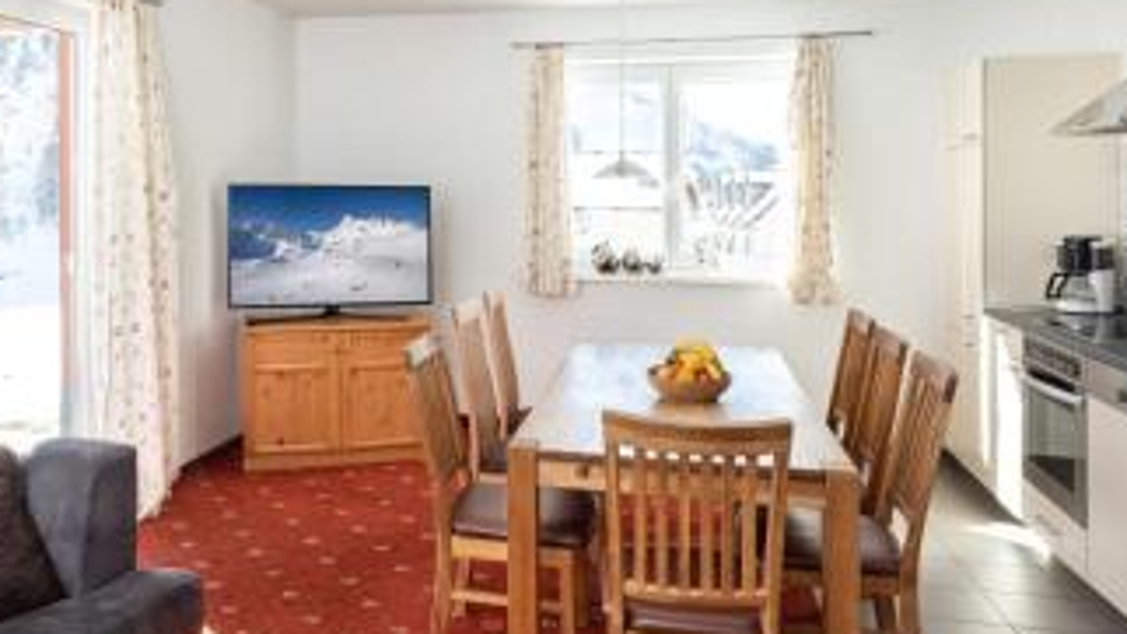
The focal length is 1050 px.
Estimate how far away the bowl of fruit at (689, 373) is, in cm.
338.9
